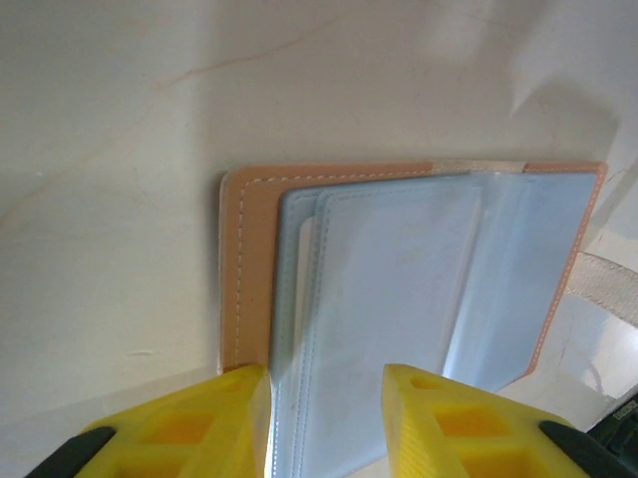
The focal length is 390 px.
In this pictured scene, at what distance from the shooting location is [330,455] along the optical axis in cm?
12.5

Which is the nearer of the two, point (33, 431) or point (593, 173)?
point (33, 431)

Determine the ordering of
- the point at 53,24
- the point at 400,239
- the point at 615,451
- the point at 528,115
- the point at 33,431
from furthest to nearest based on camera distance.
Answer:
the point at 615,451 > the point at 528,115 > the point at 400,239 > the point at 33,431 > the point at 53,24

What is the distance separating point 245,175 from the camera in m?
0.078

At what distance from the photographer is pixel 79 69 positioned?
61mm

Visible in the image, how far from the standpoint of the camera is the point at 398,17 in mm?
88

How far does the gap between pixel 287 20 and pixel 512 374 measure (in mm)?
180

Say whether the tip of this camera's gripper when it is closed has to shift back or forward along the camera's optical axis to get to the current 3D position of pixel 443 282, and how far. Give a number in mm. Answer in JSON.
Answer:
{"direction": "forward", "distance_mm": 30}

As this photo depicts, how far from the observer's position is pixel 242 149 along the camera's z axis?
0.262ft

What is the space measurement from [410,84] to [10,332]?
0.324 feet

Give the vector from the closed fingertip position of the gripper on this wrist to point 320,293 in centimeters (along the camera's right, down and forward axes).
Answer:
(-0.1, -2.1, 0.3)

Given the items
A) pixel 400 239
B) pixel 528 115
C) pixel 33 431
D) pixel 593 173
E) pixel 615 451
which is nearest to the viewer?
pixel 33 431

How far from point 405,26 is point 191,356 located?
91mm

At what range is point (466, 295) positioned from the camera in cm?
13.4

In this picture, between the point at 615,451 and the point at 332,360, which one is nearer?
the point at 332,360

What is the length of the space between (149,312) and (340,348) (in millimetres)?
51

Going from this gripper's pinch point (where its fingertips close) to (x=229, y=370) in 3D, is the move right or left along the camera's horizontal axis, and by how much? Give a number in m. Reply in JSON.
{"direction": "left", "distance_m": 0.023}

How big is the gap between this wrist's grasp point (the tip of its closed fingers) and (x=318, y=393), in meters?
0.018

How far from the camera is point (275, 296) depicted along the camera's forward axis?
9.1 cm

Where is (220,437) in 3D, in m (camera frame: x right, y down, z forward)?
(-0.016, 0.031, 0.061)

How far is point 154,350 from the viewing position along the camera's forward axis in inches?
3.36

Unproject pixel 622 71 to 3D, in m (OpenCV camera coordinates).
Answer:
(0.116, -0.064, 0.148)

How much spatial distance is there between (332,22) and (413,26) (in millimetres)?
23

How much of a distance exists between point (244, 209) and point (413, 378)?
0.050 meters

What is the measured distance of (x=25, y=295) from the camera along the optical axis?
0.223ft

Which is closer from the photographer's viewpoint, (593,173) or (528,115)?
(528,115)

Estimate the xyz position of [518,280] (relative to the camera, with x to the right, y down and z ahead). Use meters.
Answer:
(0.077, 0.016, 0.150)
